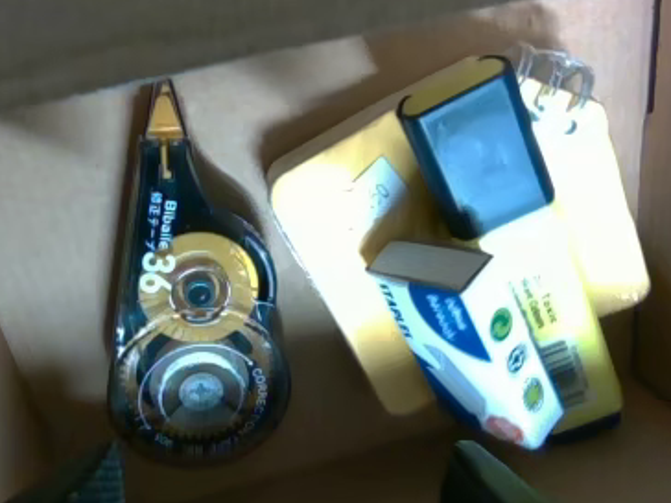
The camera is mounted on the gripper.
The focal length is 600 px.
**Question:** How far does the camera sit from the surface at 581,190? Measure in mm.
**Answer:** 148 mm or so.

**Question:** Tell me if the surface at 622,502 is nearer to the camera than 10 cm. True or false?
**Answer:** False.

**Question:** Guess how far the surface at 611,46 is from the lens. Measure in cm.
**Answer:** Approximately 16.0 cm.

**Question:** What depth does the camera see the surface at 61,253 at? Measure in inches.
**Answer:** Roughly 5.5 in.

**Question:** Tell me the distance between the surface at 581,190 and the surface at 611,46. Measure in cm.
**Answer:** About 4.2 cm apart.

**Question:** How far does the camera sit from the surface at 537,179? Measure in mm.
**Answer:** About 132 mm.

